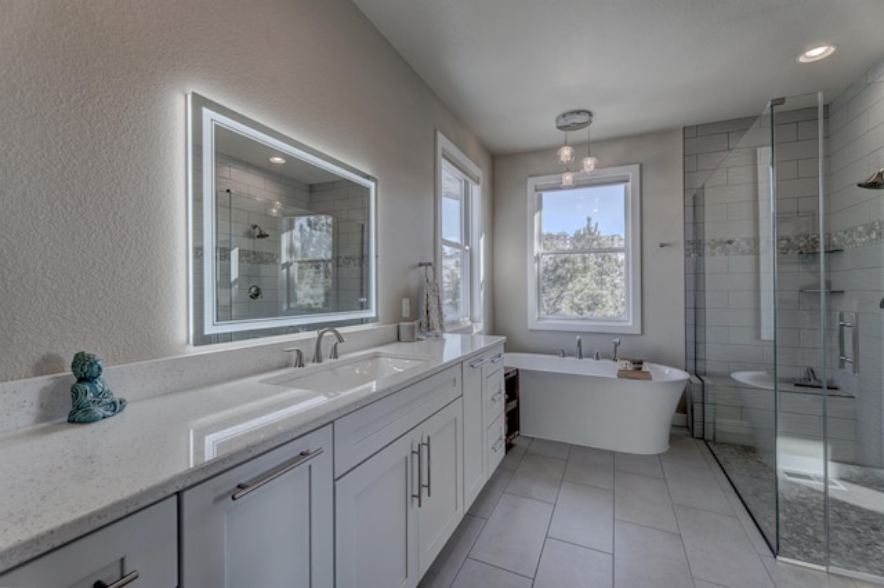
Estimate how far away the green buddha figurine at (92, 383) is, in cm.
86.5
